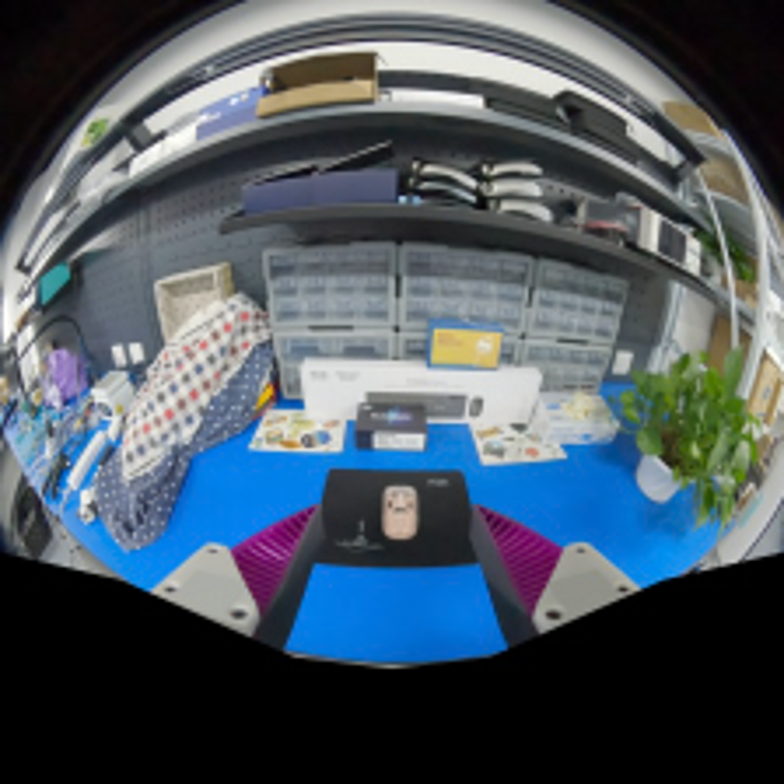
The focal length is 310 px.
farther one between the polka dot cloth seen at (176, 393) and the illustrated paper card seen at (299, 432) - the illustrated paper card
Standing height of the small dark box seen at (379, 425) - 54 millimeters
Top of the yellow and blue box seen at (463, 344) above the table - 236 millimeters
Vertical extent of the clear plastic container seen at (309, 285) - 377 millimeters
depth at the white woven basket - 756 millimeters
